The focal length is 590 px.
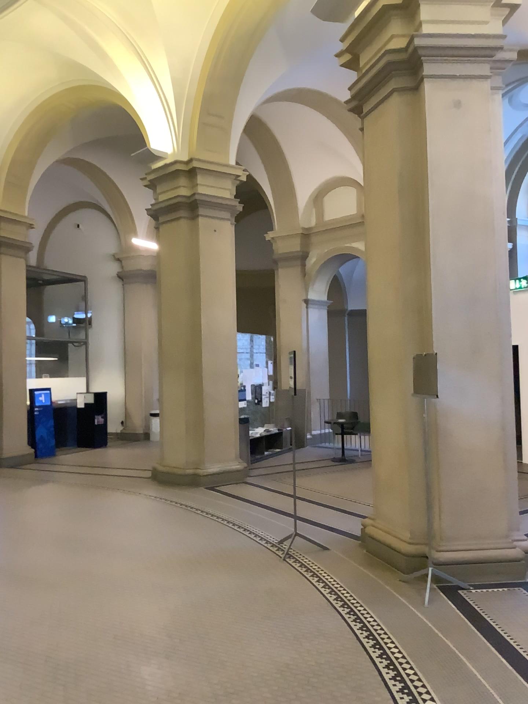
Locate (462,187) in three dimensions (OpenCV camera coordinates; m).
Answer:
(1.59, -1.26, 4.68)

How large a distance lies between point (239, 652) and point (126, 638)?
719 mm

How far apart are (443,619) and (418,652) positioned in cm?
48

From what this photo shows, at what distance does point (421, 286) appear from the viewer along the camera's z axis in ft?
15.4

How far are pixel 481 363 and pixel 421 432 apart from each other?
0.72 meters

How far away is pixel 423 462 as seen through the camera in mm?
4641

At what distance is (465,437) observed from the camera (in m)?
4.59

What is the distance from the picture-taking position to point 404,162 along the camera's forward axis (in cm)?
486

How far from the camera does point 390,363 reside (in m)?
4.93

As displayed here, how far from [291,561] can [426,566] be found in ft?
3.61

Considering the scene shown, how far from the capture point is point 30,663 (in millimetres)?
3289

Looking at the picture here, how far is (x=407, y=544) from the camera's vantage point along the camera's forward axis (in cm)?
475

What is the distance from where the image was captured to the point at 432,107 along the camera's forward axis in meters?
4.70

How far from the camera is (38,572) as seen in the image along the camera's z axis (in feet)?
15.4

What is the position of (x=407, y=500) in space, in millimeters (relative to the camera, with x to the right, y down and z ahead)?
(1184, 1283, 4812)

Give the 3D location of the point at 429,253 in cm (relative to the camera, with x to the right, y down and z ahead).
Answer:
(131, -72, 462)
